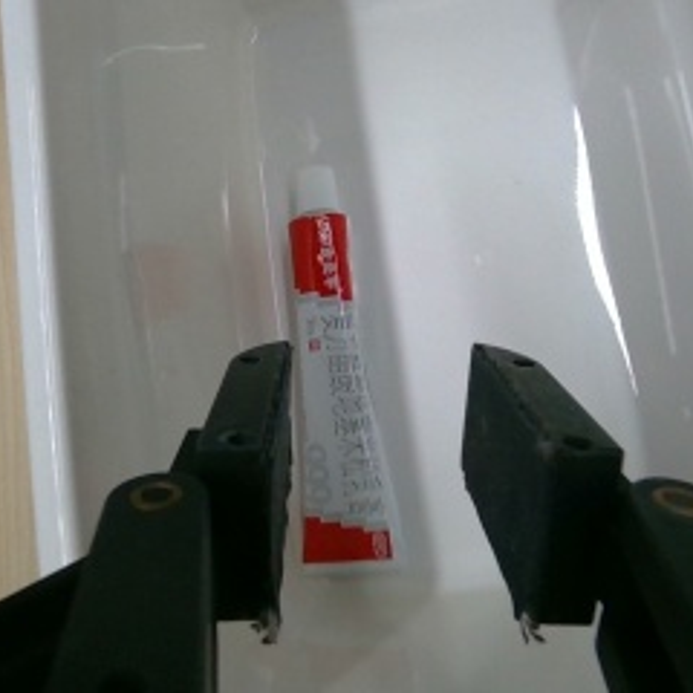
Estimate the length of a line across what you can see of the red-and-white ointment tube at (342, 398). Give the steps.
Real size ≈ 13.4 cm
Endpoints: (330, 170), (352, 568)
Size in pixels = √((352 - 330)² + (568 - 170)²) = 399 px
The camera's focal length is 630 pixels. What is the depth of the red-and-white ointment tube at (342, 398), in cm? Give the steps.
Distance from the camera = focal length · real size / size in pixels = 630 · 13.4 / 399 = 21.2 cm
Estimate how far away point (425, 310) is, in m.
0.221
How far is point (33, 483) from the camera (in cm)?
23.9
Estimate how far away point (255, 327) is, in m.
0.232
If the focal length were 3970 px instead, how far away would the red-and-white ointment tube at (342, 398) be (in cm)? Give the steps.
Distance from the camera = focal length · real size / size in pixels = 3970 · 13.4 / 399 = 133.3 cm
